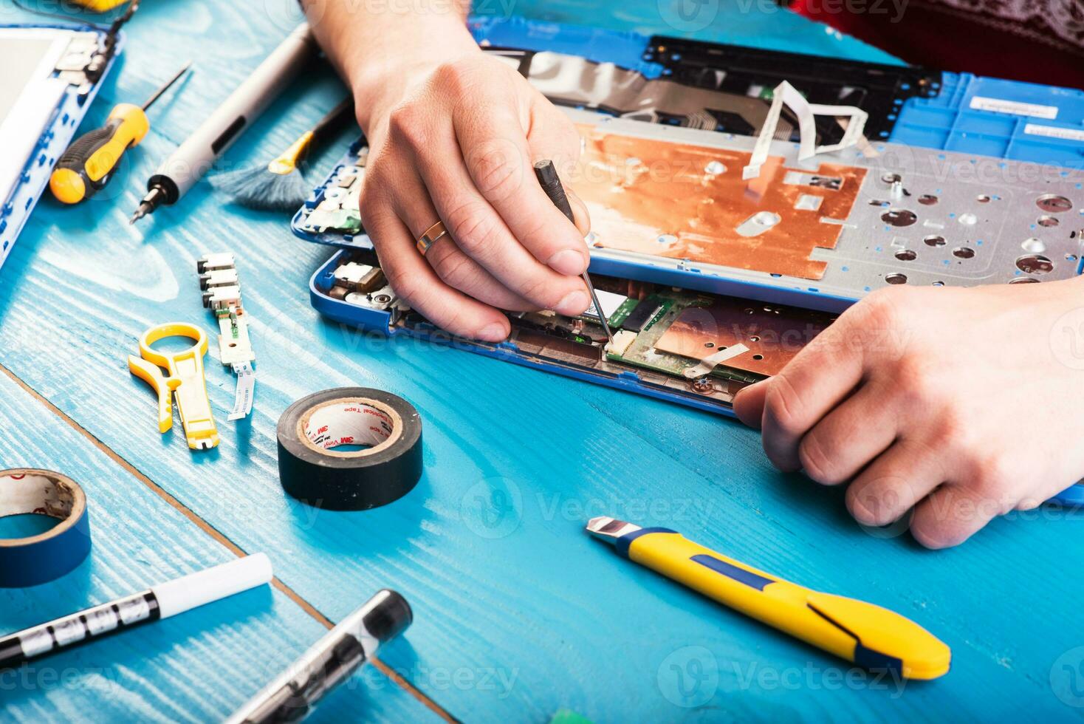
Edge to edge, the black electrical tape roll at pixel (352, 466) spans 5.8 cm.
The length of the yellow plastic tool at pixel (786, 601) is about 14.6 cm.
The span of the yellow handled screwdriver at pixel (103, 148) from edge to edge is 2.4 cm.
